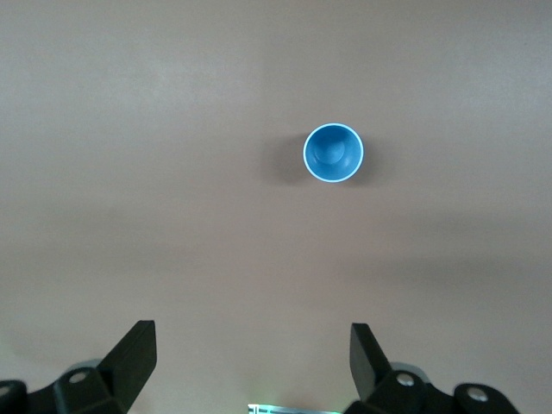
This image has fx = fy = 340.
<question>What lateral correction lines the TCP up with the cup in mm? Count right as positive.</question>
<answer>+100</answer>
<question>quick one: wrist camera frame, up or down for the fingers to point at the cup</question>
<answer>up</answer>
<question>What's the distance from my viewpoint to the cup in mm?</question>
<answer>526</answer>
